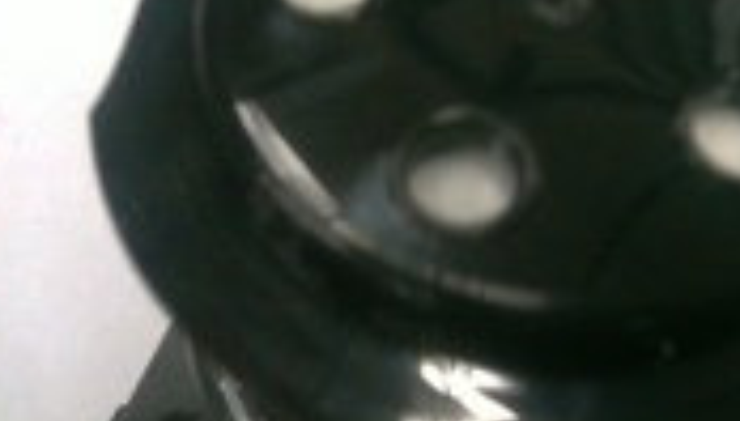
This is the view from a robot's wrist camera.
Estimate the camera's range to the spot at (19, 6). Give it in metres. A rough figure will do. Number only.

0.18

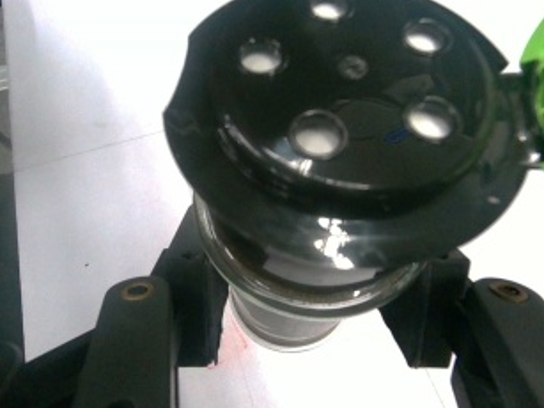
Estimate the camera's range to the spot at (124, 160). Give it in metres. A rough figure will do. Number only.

0.25

